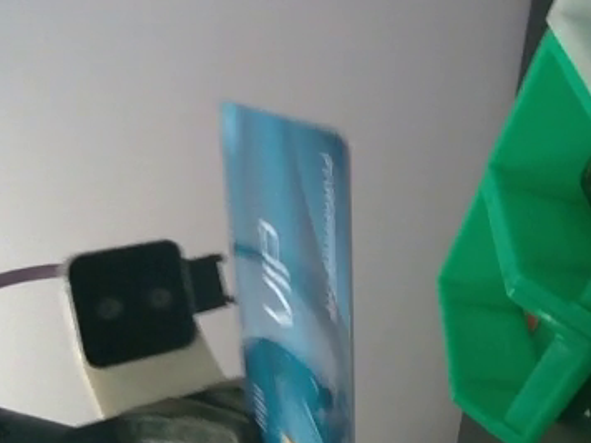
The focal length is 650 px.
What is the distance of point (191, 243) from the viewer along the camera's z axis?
0.73 metres

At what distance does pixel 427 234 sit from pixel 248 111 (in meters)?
0.65

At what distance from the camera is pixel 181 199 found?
0.74 metres

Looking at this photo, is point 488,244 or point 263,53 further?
point 263,53

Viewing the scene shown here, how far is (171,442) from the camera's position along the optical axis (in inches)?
7.62

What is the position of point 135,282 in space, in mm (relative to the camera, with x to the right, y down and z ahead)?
(-58, 23, 240)

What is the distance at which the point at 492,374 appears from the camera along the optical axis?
494 mm

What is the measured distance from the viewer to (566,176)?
0.50 metres

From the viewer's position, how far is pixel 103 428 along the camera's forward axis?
217 mm

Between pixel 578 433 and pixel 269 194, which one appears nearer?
pixel 269 194

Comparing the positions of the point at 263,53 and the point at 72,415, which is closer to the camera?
the point at 72,415

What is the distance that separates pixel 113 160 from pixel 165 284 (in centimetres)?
53.0

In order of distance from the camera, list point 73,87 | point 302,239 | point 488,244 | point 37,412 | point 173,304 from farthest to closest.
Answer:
point 73,87
point 37,412
point 488,244
point 173,304
point 302,239

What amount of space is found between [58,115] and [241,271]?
26.06 inches

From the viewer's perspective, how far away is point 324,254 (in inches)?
4.26

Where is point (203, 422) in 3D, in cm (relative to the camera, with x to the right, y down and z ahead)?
(-2.6, 5.6, 17.8)

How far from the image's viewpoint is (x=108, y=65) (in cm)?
76.0

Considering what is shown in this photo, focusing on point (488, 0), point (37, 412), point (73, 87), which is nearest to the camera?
point (37, 412)

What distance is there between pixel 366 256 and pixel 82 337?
53.8 centimetres

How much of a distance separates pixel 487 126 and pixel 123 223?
438mm

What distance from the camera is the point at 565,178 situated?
0.50 metres

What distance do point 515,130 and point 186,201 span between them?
38.5cm

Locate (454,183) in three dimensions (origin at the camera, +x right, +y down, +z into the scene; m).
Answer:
(0.189, -0.045, 0.769)
